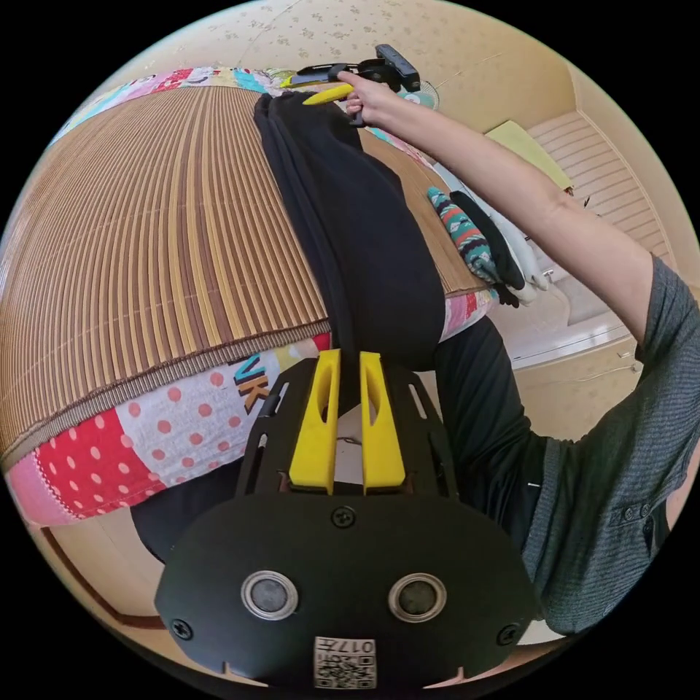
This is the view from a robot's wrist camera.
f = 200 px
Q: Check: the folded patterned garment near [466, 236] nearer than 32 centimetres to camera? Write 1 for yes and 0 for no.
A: 0
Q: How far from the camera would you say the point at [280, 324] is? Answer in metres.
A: About 0.193 metres from the camera.
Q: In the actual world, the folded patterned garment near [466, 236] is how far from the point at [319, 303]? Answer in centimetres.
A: I get 79.3 centimetres.
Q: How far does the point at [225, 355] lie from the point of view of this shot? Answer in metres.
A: Its depth is about 0.155 metres.
